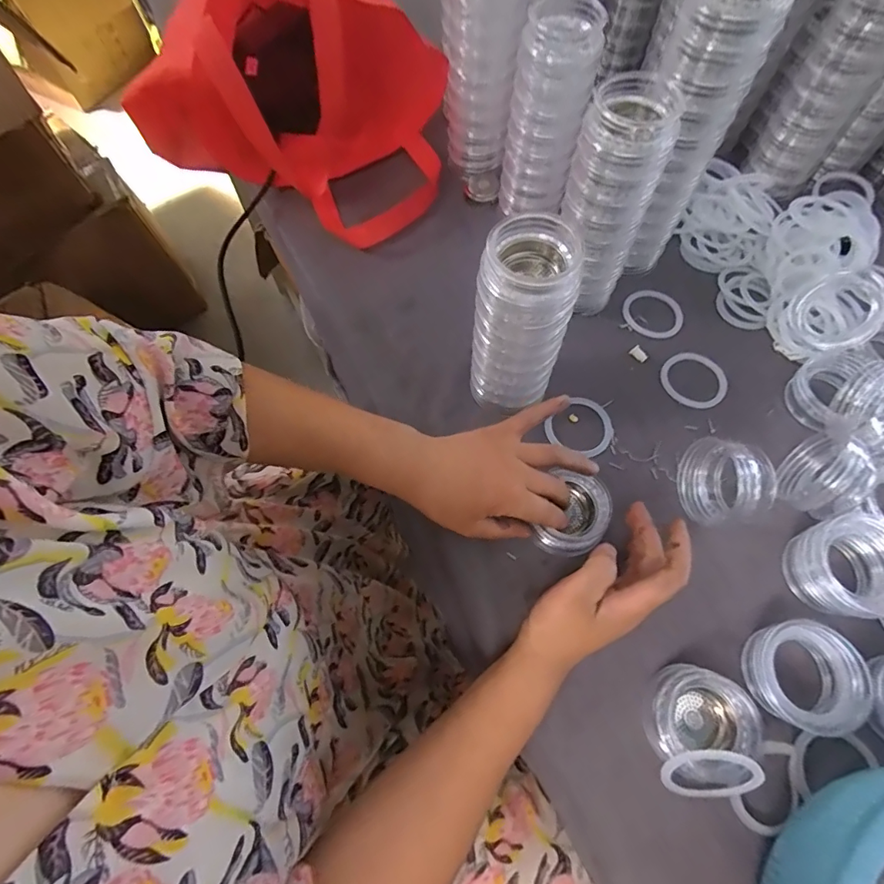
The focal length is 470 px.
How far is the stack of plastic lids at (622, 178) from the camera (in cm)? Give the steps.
Edges: (666, 80), (575, 310)
Physical span ≈ 21.5 cm
Span in the image = √((666 - 575)² + (310 - 80)²) = 247 px
Distance = focal length · physical span / span in the image = 470 · 21.5 / 247 = 40.9 cm
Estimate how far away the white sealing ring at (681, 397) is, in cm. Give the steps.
Edges: (660, 381), (727, 381)
Physical span ≈ 6.3 cm
Span in the image = 727 - 660 = 67 px
Distance = focal length · physical span / span in the image = 470 · 6.3 / 67 = 44.2 cm
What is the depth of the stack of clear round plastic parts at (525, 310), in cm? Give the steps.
Edges: (540, 212), (507, 409)
Physical span ≈ 15.5 cm
Span in the image = √((540 - 507)² + (409 - 212)²) = 200 px
Distance = focal length · physical span / span in the image = 470 · 15.5 / 200 = 36.4 cm
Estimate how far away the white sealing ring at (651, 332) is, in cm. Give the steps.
Edges: (621, 314), (683, 314)
Physical span ≈ 6.2 cm
Span in the image = 683 - 621 = 62 px
Distance = focal length · physical span / span in the image = 470 · 6.2 / 62 = 47.0 cm
